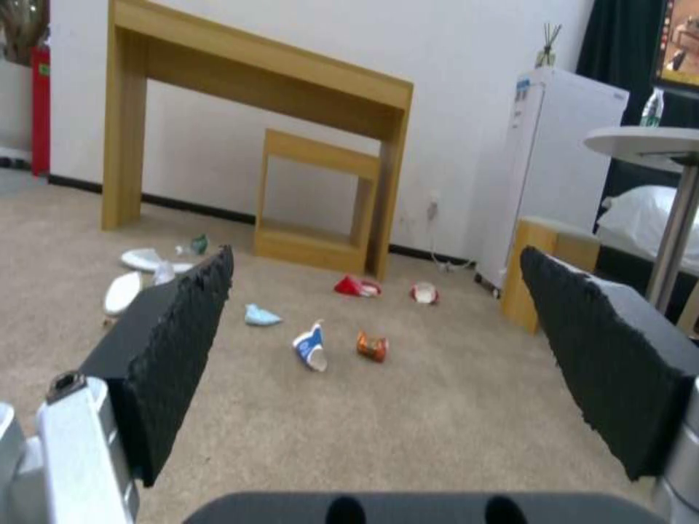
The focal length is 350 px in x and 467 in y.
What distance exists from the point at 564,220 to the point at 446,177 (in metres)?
0.776

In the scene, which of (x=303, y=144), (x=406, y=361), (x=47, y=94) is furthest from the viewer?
(x=47, y=94)

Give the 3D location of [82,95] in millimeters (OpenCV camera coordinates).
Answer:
(-1518, -703, 1962)

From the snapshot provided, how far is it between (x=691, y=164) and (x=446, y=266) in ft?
4.327

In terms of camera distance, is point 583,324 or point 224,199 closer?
point 583,324

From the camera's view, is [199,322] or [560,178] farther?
[560,178]

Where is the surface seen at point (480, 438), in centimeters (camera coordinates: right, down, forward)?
(33.2, 34.0, 88.3)

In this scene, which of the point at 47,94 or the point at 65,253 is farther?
the point at 47,94

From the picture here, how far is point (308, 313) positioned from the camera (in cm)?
129.0

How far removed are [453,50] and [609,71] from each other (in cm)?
122.4

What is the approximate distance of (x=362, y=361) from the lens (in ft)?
3.538

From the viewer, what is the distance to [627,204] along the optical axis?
251.3cm

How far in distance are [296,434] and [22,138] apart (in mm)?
2459

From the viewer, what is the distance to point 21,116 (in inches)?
81.54

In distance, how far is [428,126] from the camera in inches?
94.33

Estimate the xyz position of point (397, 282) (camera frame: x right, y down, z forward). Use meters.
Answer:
(0.252, 0.088, 1.869)

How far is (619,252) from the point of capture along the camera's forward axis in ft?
8.461

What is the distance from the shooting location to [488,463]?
805mm

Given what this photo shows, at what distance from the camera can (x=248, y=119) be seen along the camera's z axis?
2.166 m

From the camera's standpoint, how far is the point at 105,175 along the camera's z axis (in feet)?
4.964

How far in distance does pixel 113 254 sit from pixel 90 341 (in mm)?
587

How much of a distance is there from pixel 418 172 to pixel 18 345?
214.6 centimetres

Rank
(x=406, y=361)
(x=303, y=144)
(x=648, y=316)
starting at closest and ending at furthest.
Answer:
1. (x=648, y=316)
2. (x=406, y=361)
3. (x=303, y=144)
